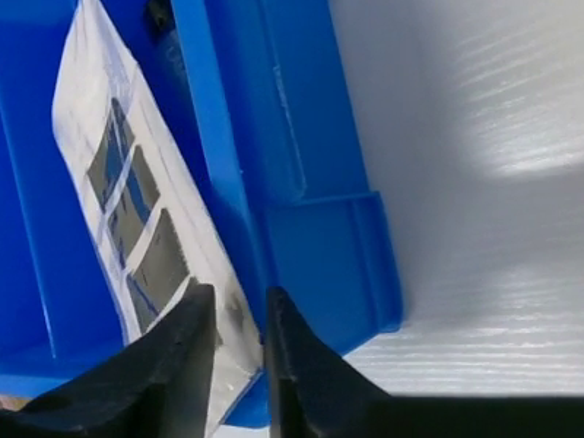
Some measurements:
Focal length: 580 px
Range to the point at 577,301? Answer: 183 mm.
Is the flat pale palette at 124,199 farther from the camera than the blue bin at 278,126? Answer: Yes.
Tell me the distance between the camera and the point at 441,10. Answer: 196 mm.
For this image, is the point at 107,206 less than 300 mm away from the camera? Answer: Yes.
